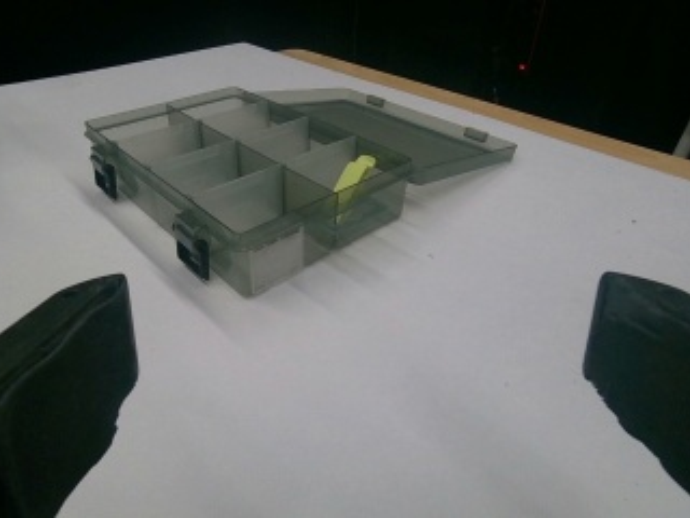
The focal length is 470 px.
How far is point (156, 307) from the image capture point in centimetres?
23.5

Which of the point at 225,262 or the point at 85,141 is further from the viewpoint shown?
the point at 85,141

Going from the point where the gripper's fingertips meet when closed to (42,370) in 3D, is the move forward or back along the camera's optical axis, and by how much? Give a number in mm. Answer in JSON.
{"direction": "back", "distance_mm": 54}

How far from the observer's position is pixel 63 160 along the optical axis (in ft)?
1.184

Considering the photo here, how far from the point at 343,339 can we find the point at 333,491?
74mm

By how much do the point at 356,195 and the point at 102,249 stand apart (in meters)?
0.154

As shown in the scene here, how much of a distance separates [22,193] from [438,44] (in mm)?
1664

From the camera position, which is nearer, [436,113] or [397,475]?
[397,475]

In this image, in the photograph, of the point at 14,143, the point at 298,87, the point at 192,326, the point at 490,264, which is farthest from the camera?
the point at 298,87

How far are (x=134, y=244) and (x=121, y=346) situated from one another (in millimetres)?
221

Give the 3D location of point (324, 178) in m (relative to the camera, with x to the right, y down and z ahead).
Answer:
(-0.014, -0.054, 0.311)

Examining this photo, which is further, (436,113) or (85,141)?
(436,113)

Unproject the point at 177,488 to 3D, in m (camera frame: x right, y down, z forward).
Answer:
(-0.060, 0.082, 0.163)

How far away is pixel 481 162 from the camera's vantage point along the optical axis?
1.212ft

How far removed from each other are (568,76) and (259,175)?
1800 mm

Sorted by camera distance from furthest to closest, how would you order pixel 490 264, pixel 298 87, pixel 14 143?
1. pixel 298 87
2. pixel 14 143
3. pixel 490 264

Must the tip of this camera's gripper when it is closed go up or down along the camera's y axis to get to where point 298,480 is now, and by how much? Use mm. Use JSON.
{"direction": "down", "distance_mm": 74}

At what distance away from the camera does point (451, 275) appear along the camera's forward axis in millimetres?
270

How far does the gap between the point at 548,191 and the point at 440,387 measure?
0.214m

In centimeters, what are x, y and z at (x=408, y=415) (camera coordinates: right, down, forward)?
(2.6, 6.5, 19.5)

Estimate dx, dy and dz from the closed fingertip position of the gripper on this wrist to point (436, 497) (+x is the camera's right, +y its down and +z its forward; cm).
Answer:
(3.0, 7.8, 5.5)

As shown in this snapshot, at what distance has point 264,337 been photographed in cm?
22.3

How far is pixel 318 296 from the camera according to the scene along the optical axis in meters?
0.249

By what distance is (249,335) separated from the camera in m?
0.224

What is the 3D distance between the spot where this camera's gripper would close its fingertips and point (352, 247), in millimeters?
175

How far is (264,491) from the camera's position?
0.541 ft

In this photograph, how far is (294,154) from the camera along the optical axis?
1.136 ft
